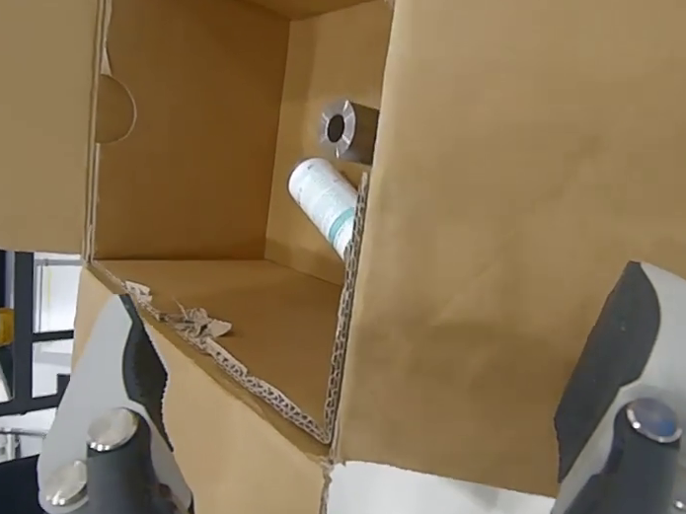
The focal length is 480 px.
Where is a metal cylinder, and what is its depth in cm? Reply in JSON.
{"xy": [346, 128], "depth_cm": 30.7}
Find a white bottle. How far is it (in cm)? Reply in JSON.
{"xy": [329, 201], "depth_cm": 33.5}
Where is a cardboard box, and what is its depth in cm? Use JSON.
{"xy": [605, 67], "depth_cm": 12.9}
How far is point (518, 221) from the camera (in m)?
0.137
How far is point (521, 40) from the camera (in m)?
0.129
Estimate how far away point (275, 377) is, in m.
0.208
